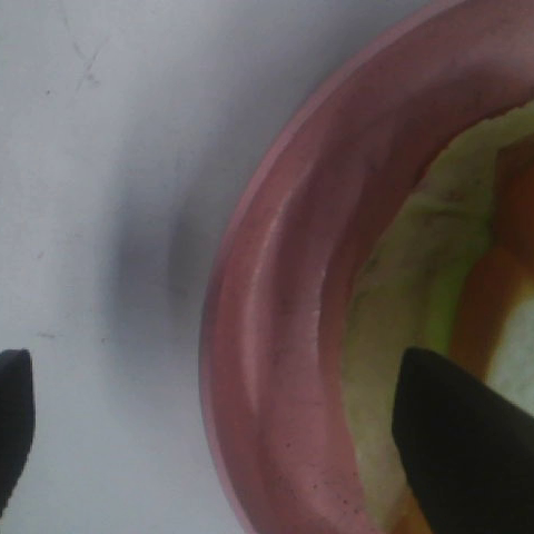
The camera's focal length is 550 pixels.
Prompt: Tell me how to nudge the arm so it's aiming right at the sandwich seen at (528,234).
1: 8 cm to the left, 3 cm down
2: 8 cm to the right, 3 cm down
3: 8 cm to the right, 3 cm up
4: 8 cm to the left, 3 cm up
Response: 3

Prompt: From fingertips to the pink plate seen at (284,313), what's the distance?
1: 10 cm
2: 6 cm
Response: 2

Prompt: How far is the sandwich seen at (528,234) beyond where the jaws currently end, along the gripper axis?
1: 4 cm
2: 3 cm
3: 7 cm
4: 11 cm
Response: 2

